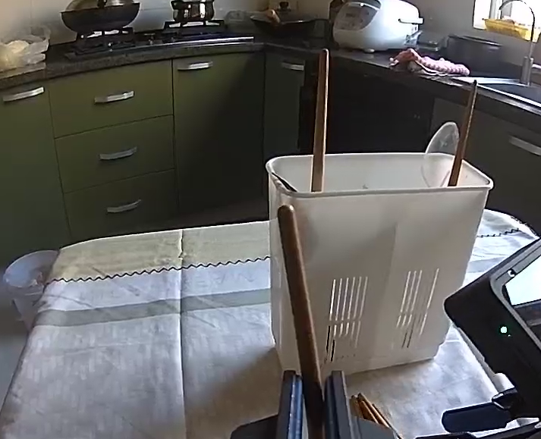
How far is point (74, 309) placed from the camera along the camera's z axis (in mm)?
413

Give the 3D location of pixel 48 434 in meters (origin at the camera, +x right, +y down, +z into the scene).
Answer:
(-0.164, 0.148, 0.283)

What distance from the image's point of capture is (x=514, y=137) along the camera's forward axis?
973 mm

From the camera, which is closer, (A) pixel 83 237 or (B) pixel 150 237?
(B) pixel 150 237

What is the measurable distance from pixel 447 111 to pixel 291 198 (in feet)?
3.35

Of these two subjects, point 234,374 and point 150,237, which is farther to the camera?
point 150,237

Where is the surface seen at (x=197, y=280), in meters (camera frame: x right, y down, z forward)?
(-0.073, 0.060, 0.459)

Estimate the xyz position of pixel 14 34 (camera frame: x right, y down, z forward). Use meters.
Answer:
(-1.136, -0.841, 1.728)

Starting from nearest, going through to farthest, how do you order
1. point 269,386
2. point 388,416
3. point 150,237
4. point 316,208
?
point 316,208 < point 388,416 < point 269,386 < point 150,237

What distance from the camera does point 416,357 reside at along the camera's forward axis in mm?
350

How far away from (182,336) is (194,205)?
5.350ft

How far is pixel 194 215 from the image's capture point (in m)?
2.01

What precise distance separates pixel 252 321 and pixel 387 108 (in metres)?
1.08

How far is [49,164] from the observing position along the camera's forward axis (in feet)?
5.18

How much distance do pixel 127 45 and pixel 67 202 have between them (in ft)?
2.13

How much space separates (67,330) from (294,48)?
149.3 cm

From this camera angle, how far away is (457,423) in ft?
0.89

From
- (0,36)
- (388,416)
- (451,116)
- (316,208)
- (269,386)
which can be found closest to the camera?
(316,208)

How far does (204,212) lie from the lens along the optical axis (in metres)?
2.03

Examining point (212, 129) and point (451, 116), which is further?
point (212, 129)

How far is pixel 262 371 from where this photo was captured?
0.35 m

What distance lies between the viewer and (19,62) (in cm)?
154.1

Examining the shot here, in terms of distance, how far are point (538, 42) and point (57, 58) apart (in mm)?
1728
